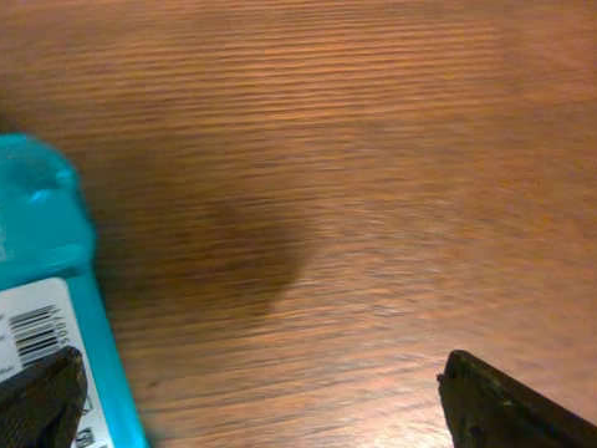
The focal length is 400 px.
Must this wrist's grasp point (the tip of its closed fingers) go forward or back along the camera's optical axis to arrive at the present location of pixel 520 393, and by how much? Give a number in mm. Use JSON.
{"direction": "back", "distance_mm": 20}

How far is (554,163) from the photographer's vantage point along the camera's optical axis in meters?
0.165

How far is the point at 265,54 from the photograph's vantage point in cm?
14.4

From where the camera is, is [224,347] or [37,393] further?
[224,347]

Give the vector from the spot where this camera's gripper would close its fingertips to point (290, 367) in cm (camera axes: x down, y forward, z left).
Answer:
(1.3, 4.1, -0.6)

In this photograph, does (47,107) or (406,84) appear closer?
(47,107)

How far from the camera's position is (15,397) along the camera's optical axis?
0.066 m

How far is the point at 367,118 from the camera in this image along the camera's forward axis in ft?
0.492

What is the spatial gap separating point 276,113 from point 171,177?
0.043m

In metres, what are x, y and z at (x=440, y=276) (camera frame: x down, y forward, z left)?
(0.019, 0.150, -0.051)

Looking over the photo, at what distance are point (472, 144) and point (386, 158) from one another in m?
0.035

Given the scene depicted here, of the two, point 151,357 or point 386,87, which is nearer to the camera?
point 151,357

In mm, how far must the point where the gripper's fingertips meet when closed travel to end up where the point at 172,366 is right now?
47

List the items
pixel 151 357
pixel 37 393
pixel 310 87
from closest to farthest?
pixel 37 393, pixel 151 357, pixel 310 87

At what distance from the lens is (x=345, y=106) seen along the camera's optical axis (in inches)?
5.85

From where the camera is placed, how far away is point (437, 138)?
0.155m

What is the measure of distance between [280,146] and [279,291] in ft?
0.166

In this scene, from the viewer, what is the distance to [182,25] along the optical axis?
13.9 centimetres

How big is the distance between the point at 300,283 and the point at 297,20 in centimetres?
9.5

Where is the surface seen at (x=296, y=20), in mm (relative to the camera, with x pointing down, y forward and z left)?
(-75, 148, 1)

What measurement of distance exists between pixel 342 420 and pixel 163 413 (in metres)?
0.059

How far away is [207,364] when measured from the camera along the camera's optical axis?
5.09 inches

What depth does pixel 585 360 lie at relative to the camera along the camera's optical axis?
0.158 meters

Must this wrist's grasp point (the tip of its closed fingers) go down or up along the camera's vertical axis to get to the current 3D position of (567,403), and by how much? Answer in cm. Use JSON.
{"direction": "down", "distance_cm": 3.1}

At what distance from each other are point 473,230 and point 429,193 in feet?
0.070

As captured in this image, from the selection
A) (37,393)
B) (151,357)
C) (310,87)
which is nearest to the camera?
(37,393)

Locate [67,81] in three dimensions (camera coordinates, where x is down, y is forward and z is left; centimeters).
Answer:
(-4.8, 12.8, 7.8)
